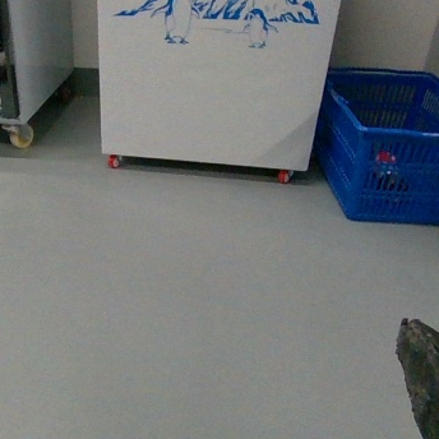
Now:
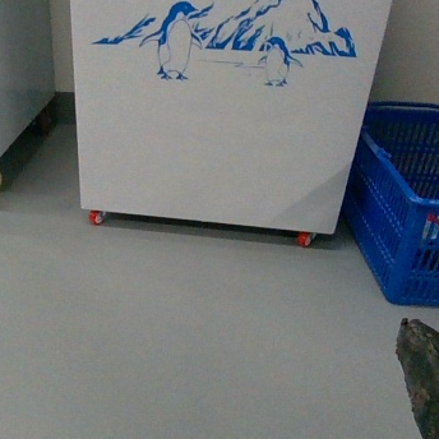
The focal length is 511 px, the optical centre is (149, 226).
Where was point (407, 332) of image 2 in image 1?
on the gripper
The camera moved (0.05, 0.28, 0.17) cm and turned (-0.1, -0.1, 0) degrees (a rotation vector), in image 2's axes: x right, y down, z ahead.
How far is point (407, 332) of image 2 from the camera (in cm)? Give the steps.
In image 1: it moves with the camera, so can't triangulate
Depth ~ 10.1 cm
